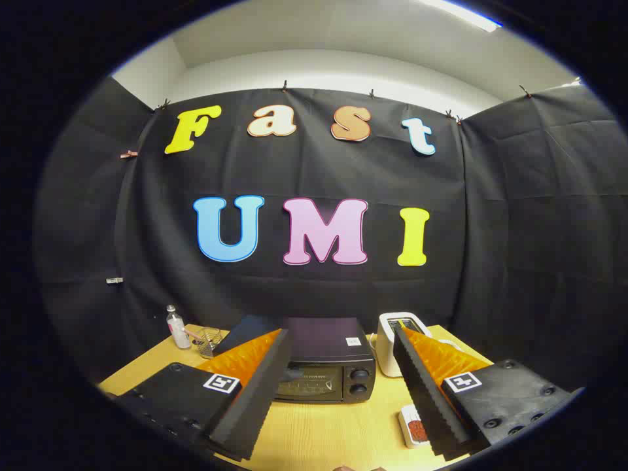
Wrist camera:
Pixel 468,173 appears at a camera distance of 959 millimeters.
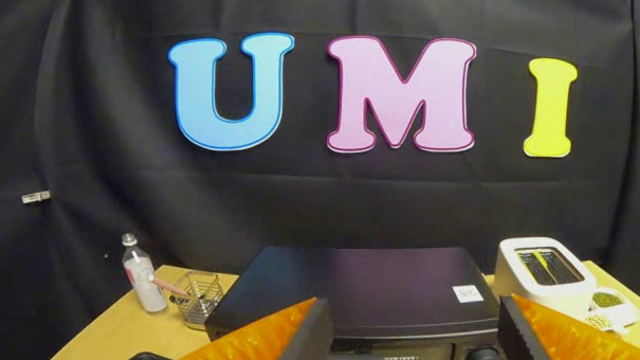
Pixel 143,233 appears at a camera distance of 856 millimeters.
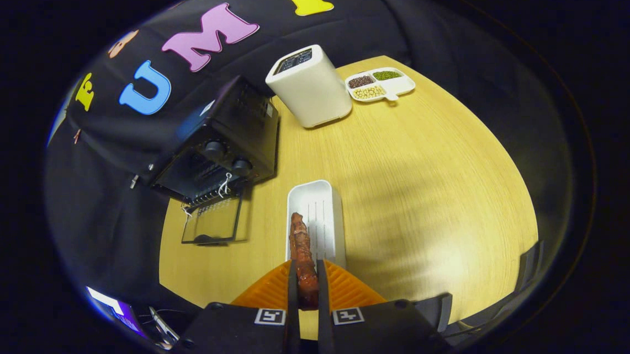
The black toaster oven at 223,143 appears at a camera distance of 267 millimeters.
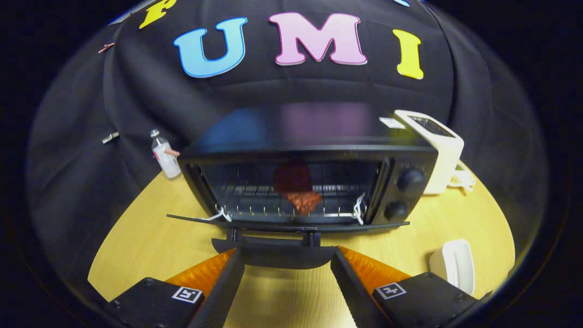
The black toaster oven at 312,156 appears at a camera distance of 188 millimeters.
